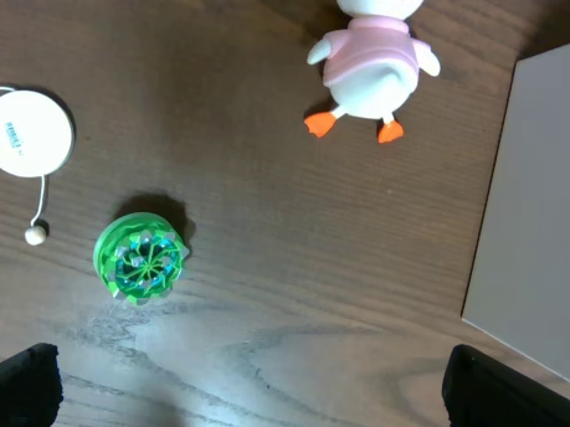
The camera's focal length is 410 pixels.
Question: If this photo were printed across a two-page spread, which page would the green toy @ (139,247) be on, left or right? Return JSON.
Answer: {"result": "left"}

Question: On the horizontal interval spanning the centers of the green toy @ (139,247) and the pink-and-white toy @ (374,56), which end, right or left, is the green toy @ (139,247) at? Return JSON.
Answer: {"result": "left"}

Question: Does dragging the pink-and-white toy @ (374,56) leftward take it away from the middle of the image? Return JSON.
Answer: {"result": "no"}

